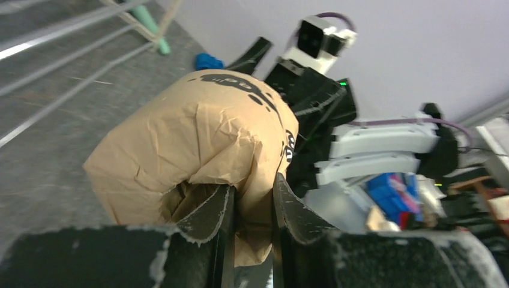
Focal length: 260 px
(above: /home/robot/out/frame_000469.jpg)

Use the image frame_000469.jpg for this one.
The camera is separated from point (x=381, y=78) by 701 millimeters.
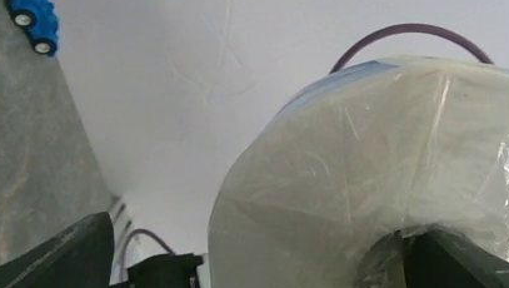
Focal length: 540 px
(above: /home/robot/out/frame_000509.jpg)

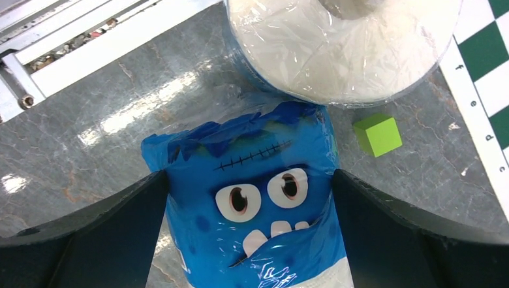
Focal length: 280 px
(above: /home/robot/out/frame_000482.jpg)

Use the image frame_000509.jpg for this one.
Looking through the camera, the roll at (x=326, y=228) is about 131 millimeters away.
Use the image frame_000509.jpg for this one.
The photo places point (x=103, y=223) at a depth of 134 millimeters.
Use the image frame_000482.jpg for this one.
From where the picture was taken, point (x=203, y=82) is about 218 millimeters away.
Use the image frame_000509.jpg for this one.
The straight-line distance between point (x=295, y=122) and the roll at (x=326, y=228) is 27 millimeters.
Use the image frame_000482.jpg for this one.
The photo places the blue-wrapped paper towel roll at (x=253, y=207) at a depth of 133 millimeters.
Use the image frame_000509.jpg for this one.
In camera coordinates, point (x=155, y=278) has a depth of 564 millimeters.
